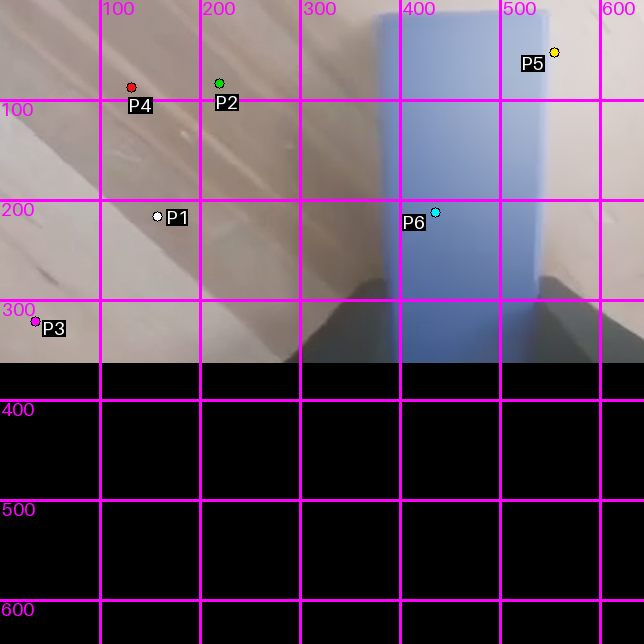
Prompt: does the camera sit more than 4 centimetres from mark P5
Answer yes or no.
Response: Yes.

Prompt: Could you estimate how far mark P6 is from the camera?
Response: 8.8 centimetres.

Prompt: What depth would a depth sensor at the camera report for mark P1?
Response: 10.8 centimetres.

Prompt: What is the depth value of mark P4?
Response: 10.2 centimetres.

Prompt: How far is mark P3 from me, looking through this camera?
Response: 11.6 centimetres.

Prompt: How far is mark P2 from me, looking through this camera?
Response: 10.0 centimetres.

